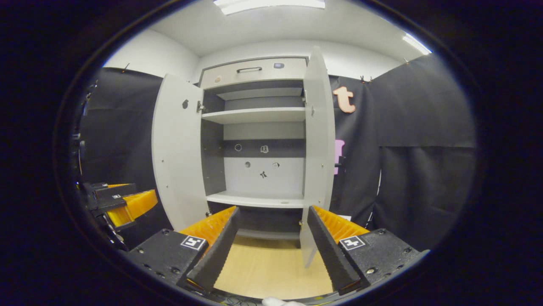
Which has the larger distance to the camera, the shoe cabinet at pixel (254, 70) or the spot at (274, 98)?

the spot at (274, 98)

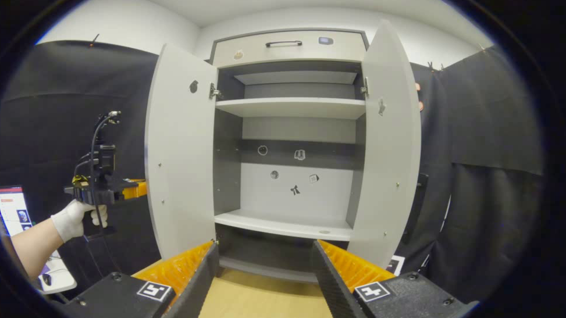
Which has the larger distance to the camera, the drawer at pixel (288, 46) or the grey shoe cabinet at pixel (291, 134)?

the grey shoe cabinet

